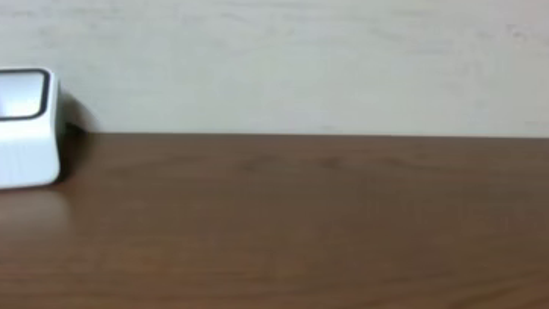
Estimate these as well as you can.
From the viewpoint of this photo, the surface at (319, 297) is 13.8 inches away.
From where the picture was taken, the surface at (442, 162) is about 21.9 inches away.
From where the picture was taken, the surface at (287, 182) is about 19.9 inches away.
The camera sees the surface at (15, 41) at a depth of 22.3 inches.
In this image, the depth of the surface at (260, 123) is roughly 24.2 inches.
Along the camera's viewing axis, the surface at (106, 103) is 23.6 inches out.
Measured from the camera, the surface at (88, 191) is 18.9 inches away.
